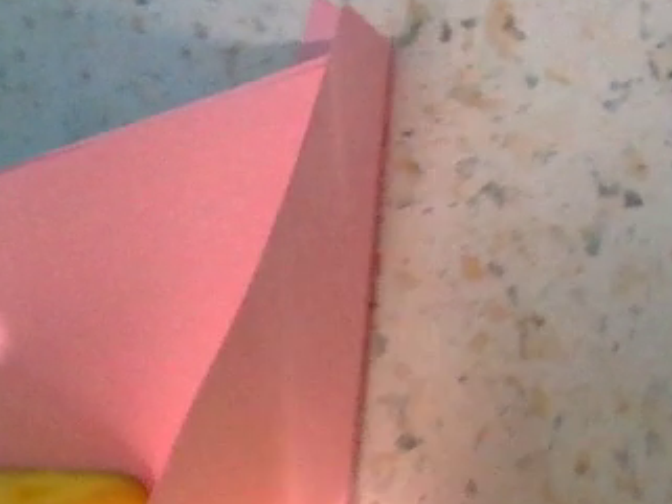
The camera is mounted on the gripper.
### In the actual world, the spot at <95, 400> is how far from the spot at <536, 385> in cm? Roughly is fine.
5 centimeters

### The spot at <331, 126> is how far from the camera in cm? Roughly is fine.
8 centimeters

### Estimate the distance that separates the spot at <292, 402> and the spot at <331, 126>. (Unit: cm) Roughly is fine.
3 centimeters

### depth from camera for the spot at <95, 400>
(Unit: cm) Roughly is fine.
10 centimeters

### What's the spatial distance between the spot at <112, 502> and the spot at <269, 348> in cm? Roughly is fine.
3 centimeters

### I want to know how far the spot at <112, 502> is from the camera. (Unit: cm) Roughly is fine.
10 centimeters

